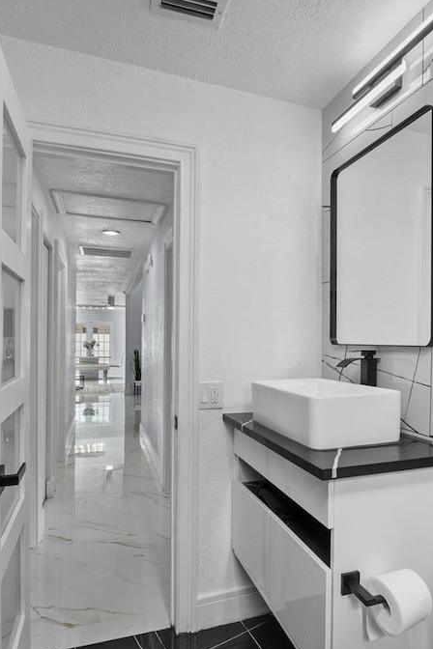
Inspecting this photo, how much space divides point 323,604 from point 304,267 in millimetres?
1368

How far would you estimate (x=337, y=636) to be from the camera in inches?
45.5

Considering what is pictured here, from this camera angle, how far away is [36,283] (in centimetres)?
276

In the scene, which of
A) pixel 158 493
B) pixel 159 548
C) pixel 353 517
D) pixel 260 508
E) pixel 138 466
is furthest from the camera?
pixel 138 466

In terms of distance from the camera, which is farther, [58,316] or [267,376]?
[58,316]

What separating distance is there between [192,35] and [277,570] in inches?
75.6

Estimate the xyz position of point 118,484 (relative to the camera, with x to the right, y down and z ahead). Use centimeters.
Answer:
(-82, 135, 376)

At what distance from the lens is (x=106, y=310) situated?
13.7 metres

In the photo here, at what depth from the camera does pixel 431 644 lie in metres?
1.24

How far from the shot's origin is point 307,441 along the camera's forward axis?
1326mm

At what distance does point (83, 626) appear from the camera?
1.91 meters

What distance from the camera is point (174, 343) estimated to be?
198 centimetres

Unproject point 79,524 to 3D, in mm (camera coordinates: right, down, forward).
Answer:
(-889, 1315, 2927)

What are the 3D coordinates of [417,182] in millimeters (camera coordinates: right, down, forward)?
(682, -483, 1462)

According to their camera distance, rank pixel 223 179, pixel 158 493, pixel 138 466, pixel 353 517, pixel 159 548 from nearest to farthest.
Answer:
pixel 353 517
pixel 223 179
pixel 159 548
pixel 158 493
pixel 138 466

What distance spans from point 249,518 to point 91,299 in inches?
415

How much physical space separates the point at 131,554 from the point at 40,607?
58 cm

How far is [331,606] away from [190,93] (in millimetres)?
1940

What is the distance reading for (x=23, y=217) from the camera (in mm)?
1575

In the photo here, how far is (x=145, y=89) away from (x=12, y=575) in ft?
6.04

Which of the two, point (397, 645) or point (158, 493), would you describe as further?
point (158, 493)

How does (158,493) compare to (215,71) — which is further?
(158,493)

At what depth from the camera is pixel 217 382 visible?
1906 mm
